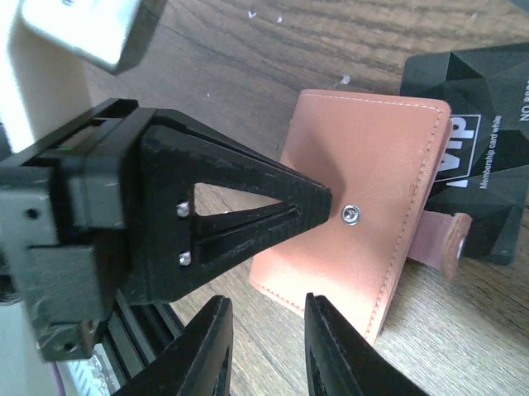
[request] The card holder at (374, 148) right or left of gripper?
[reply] right
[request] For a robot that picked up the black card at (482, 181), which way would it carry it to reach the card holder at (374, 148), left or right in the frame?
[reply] left
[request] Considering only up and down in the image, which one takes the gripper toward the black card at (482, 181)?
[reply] up
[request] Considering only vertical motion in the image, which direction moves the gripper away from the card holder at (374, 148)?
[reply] down
